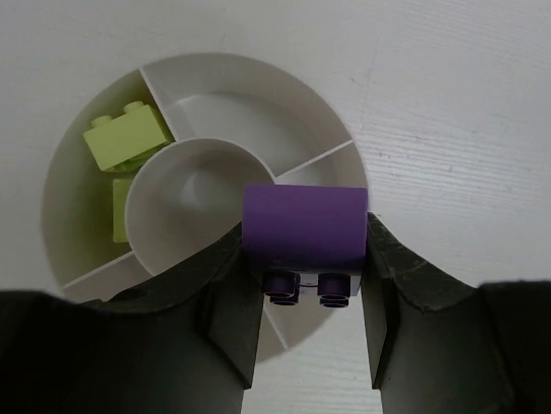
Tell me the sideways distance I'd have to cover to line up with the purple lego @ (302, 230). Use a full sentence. Compared with the fingertips, the purple lego @ (302, 230) sits off to the side by 0.001 m left.
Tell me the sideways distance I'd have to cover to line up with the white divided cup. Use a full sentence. Compared with the fingertips, the white divided cup sits off to the side by 0.081 m left.
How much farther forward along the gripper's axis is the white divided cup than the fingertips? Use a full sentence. The approach depth from the fingertips to the white divided cup is about 0.062 m.
